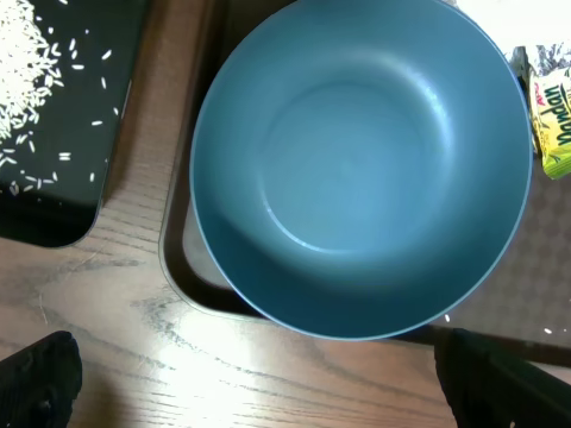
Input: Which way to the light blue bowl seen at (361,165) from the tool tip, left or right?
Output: right
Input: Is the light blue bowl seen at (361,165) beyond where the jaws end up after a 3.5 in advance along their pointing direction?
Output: yes
